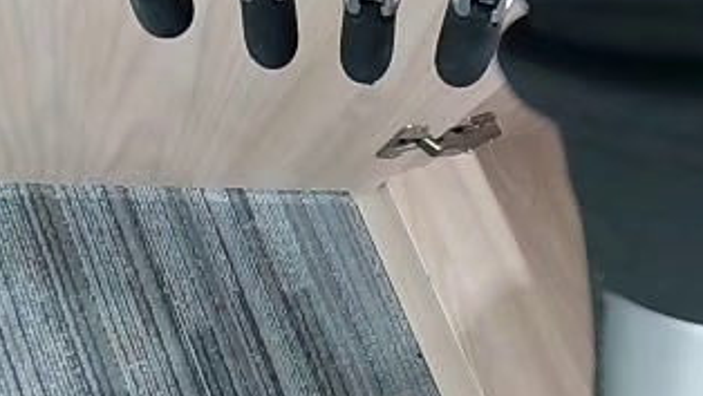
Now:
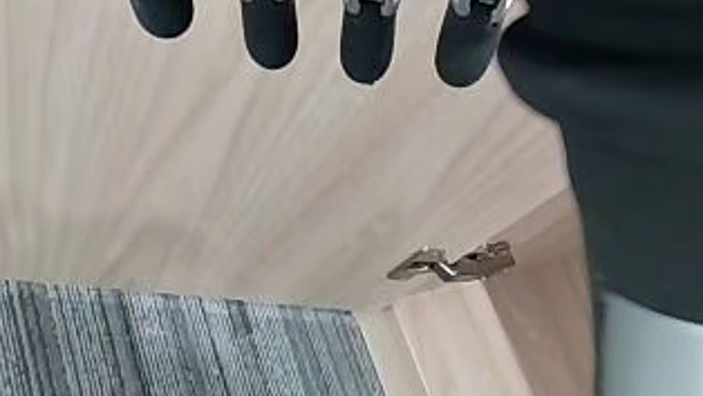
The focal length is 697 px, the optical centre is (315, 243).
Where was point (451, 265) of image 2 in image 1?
[436, 139]
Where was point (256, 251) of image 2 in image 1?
[246, 139]
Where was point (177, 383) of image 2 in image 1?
[188, 270]
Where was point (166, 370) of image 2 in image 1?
[176, 258]
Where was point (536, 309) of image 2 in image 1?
[528, 176]
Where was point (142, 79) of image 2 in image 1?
out of view
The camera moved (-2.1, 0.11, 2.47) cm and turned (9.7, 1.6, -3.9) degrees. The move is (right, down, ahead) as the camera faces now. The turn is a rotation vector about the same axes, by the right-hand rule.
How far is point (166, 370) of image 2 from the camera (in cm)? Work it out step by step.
Same point in image 1: (176, 258)
Lens distortion: small
With the camera's turn undone = (176, 258) rotated by (-9.7, -1.6, 3.9) degrees = (148, 368)
Parallax in x = 148 - 166 = -18 px
Pixels from centre = 148 - 315 = -167 px
Depth = (focal length * move right - pixels from centre * move ahead) / parallax = (697 * (-2.1) - (-167) * 2.47) / (-18) = (-1463.7 - (-412.49)) / (-18) = -1051.21 / (-18) = 58.4 cm
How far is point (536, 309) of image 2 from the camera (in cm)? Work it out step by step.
Same point in image 1: (528, 176)
Lens distortion: small
With the camera's turn undone = (528, 176) rotated by (-9.7, -1.6, 3.9) degrees = (507, 308)
Parallax in x = 507 - 536 = -29 px
Pixels from centre = 507 - 315 = 192 px
Depth = (focal length * move right - pixels from centre * move ahead) / parallax = (697 * (-2.1) - 192 * 2.47) / (-29) = (-1463.7 - 474.24) / (-29) = -1937.94 / (-29) = 66.8 cm
